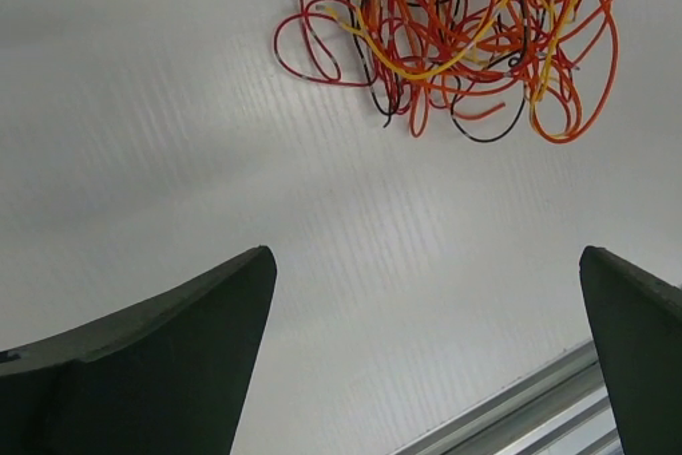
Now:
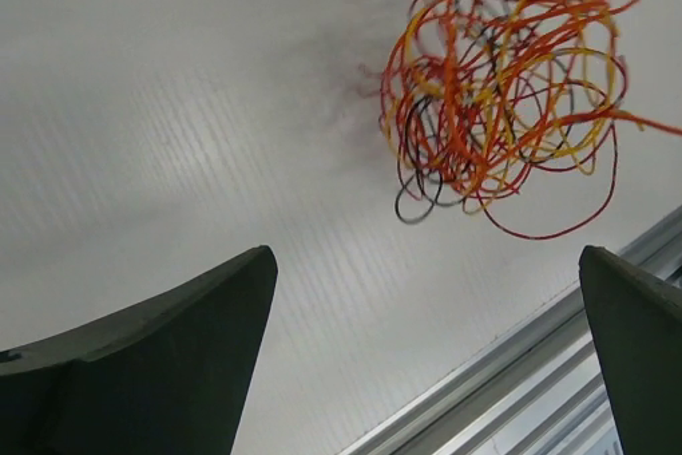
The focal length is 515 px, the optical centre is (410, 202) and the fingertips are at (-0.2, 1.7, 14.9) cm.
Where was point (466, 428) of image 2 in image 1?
[524, 436]
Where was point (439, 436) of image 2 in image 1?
[497, 441]
